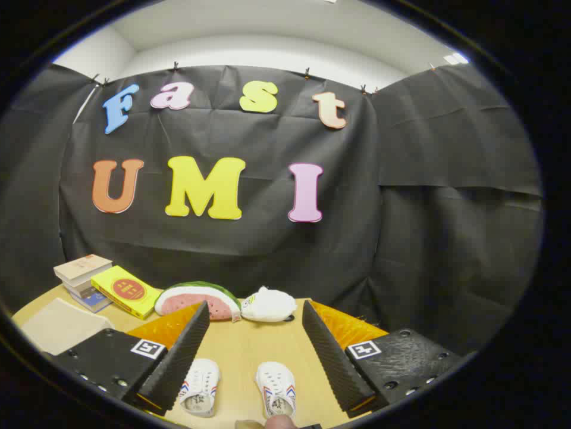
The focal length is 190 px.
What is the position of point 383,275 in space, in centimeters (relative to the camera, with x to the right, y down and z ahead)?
(52.1, 35.3, 85.3)

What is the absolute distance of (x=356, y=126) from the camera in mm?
908

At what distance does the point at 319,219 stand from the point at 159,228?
757mm

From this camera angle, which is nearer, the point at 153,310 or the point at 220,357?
the point at 220,357

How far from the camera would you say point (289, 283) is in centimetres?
89.5

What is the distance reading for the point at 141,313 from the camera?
0.407 m

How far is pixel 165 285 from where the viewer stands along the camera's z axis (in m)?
0.738

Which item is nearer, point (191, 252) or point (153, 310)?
point (153, 310)

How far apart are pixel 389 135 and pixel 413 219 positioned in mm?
529

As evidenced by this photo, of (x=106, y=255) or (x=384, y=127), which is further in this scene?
(x=384, y=127)

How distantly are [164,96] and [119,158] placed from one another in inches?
18.42

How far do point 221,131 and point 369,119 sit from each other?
85.0cm

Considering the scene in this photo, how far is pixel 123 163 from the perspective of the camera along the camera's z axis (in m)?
0.687

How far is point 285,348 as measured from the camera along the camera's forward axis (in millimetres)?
423

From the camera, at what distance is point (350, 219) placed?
92.8 centimetres

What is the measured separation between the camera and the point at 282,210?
2.854ft

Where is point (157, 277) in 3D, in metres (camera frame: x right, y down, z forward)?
(-0.608, 0.351, 0.729)
